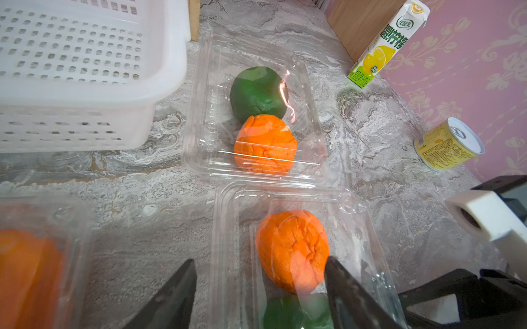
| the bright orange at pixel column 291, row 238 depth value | 5.9 in |
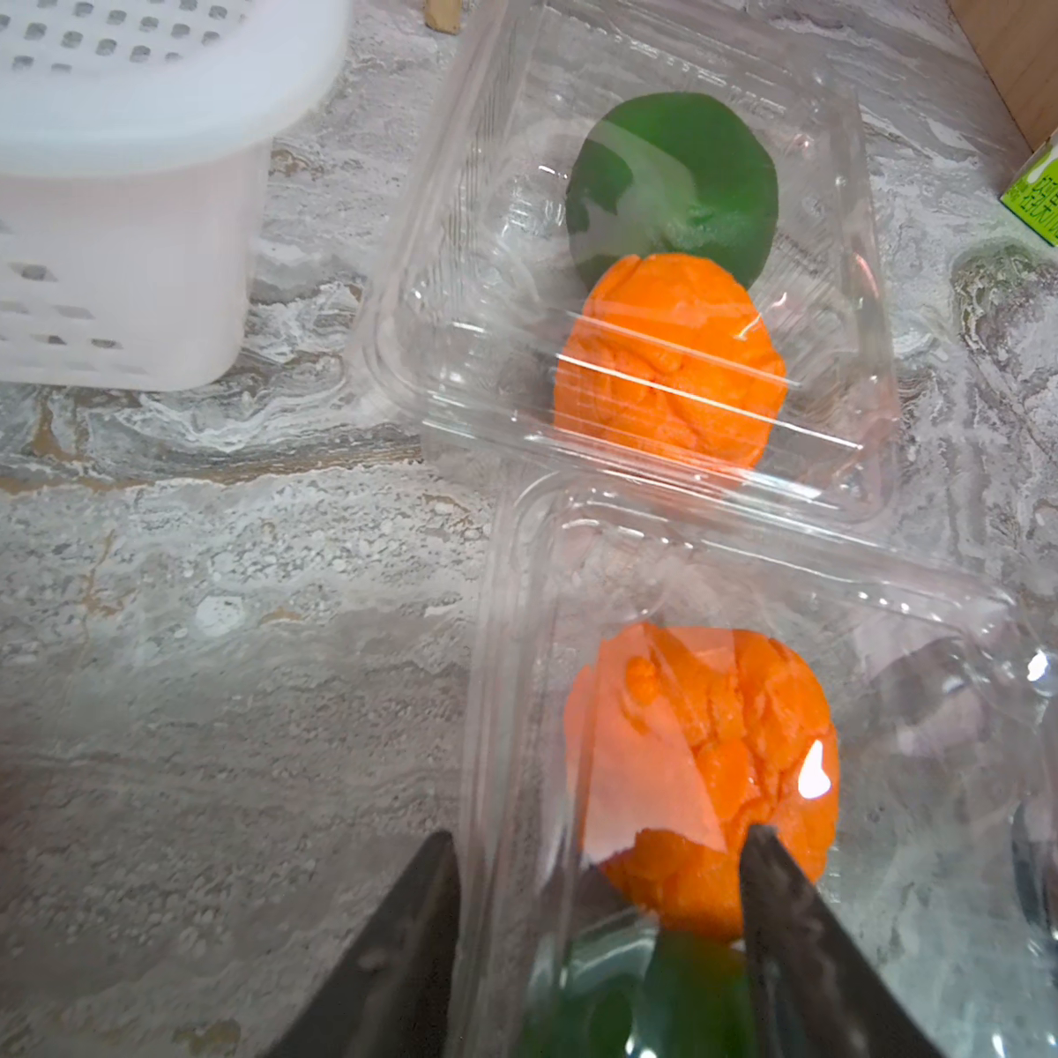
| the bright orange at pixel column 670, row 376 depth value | 6.7 in |
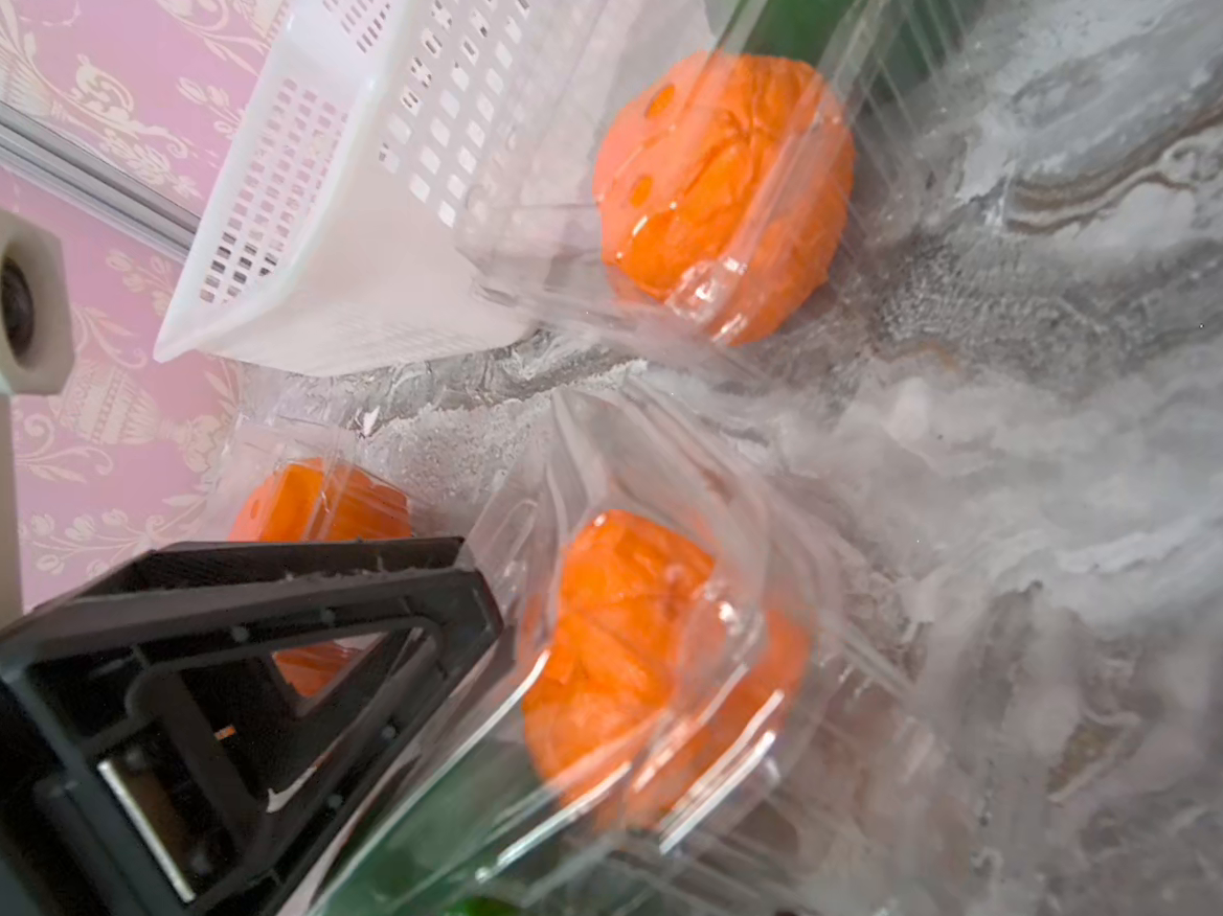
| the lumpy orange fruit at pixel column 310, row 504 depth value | 11.4 in |
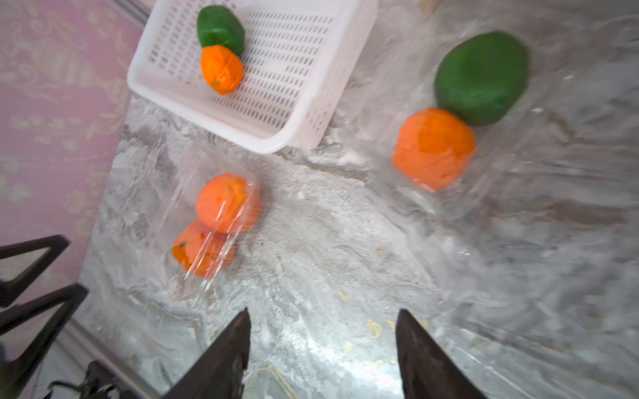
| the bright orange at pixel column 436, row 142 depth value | 7.3 in |
